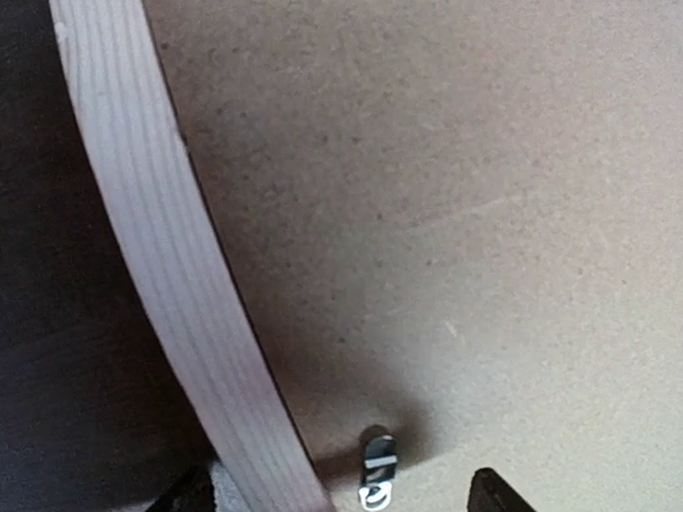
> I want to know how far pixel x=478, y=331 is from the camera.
The camera is 11.8 cm from pixel x=478, y=331.
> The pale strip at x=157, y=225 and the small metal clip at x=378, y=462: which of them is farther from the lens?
The small metal clip is more distant.
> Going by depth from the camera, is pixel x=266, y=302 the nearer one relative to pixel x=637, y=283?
yes
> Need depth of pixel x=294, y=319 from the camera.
It's 10.1 cm away.
